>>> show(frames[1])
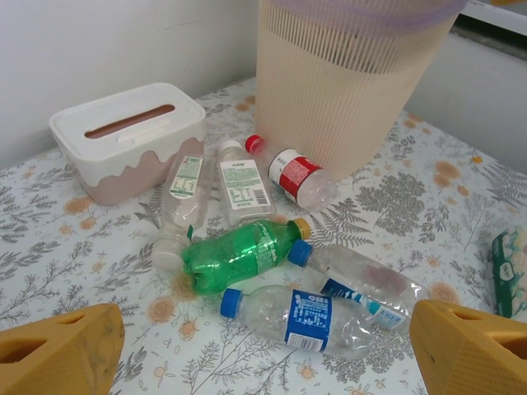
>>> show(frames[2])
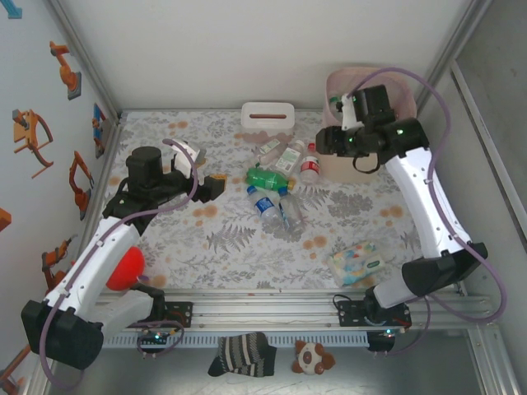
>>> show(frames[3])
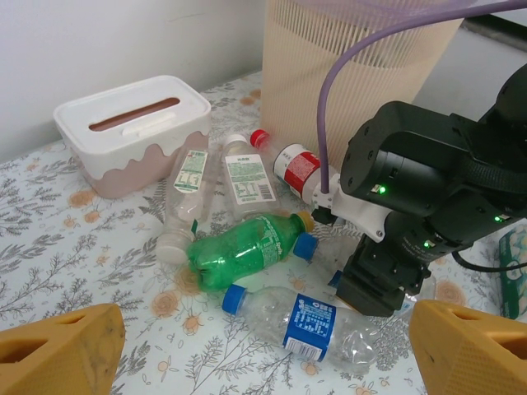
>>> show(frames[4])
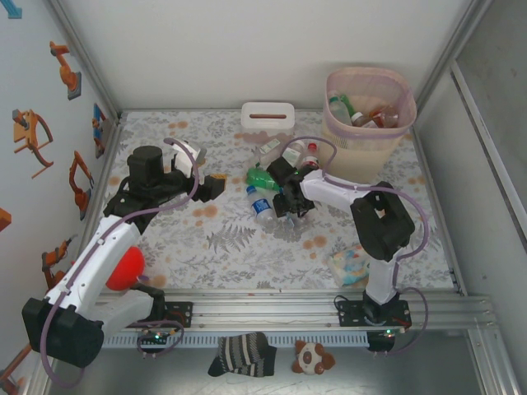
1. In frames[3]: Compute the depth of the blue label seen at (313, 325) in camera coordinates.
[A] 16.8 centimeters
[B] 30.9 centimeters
B
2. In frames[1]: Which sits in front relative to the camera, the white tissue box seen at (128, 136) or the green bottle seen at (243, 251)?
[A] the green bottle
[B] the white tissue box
A
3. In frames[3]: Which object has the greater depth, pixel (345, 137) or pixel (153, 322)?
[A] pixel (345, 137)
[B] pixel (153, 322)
A
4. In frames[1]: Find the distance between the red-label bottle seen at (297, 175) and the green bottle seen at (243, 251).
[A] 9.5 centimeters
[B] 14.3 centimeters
B
